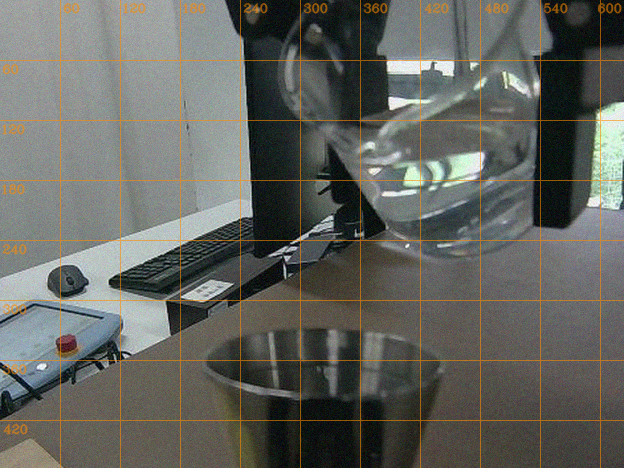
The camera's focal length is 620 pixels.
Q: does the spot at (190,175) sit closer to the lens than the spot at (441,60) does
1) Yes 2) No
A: 2)
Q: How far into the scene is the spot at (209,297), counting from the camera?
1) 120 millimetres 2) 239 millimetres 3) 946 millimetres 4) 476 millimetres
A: 3)
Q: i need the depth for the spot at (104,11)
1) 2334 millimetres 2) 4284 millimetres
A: 1)
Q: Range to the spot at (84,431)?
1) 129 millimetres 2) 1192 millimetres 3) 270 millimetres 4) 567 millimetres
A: 4)
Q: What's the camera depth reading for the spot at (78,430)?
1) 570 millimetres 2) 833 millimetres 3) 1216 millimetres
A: 1)
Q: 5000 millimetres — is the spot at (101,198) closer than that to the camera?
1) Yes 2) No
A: 1)
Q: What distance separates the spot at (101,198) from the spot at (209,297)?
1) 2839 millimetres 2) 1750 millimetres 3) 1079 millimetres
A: 2)
